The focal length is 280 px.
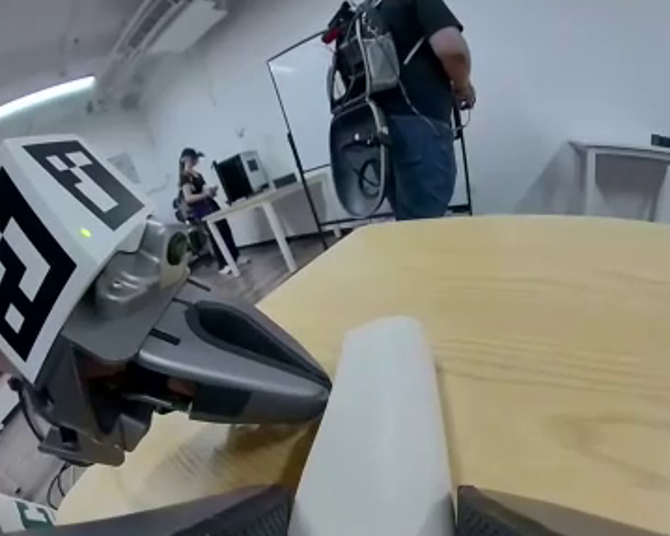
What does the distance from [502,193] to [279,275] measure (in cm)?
226.4

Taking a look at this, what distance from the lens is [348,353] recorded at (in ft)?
0.438

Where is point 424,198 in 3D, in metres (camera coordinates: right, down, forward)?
(0.346, -0.284, 1.109)

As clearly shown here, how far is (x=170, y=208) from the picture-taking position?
177.97 inches

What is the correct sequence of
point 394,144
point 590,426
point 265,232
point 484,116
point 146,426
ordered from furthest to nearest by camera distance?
point 265,232 → point 484,116 → point 394,144 → point 146,426 → point 590,426

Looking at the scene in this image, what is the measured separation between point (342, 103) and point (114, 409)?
4.049 feet

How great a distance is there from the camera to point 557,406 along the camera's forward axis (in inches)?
4.40

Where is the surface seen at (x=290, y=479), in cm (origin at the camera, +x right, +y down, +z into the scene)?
(-2.9, 11.4, 12.8)

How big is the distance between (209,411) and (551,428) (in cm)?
17.4

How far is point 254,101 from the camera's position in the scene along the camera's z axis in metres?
3.177

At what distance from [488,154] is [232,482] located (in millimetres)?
2860

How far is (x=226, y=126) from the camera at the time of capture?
11.531 ft

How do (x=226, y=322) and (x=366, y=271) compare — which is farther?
(x=366, y=271)

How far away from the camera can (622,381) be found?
10.6 cm

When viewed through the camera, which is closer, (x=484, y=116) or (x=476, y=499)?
(x=476, y=499)

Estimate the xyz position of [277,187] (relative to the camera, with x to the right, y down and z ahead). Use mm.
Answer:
(-562, -787, 2825)

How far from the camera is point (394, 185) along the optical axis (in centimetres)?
111.4

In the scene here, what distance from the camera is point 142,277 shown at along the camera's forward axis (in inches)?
5.15

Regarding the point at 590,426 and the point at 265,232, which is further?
the point at 265,232

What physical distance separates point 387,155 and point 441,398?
997 mm

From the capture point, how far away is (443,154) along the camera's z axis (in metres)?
1.060

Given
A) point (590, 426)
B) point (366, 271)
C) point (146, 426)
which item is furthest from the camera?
point (366, 271)

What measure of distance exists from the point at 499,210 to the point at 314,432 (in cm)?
287.8
